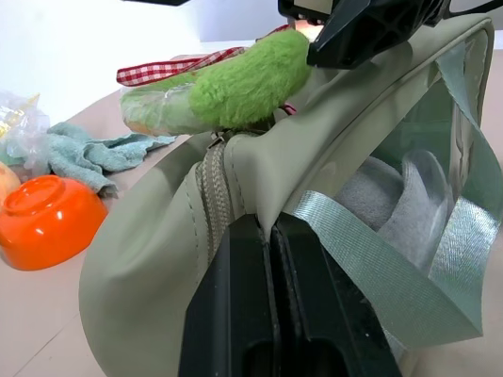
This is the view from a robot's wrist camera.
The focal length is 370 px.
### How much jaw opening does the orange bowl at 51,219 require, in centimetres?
9.5

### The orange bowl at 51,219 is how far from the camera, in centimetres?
33.3

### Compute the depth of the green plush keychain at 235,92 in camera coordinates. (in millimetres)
114

